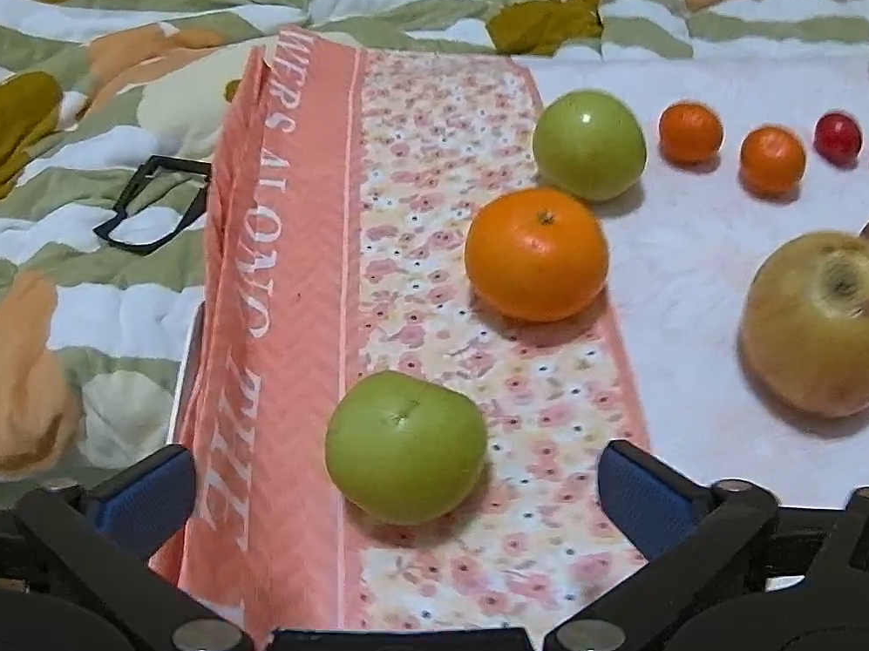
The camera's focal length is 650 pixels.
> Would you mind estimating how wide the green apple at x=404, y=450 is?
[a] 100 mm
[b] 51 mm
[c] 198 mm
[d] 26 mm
b
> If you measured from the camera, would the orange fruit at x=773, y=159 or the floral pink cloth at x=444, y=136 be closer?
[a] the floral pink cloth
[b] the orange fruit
b
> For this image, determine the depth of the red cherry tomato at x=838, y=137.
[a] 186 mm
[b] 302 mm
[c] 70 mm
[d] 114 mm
b
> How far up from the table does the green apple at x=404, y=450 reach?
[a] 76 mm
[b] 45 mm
b
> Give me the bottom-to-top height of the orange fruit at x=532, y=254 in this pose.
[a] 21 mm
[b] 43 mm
b
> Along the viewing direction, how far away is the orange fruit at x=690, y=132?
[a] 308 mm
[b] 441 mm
a
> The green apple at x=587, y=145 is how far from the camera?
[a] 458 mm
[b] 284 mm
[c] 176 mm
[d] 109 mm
b
